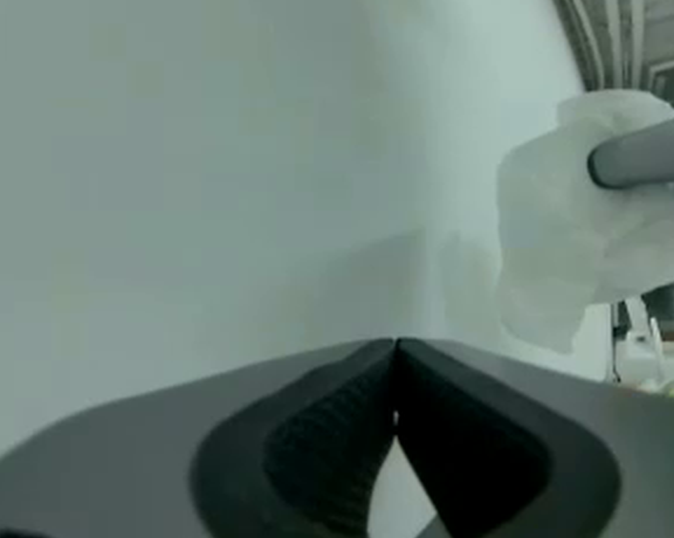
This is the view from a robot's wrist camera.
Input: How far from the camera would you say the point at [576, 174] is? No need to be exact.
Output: About 6 in
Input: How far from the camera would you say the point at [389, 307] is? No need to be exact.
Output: About 7 in
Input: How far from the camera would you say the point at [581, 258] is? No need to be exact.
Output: About 7 in
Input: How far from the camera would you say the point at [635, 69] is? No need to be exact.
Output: About 75 in
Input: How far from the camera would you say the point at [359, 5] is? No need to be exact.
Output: About 6 in
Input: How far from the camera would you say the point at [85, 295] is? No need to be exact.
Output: About 3 in
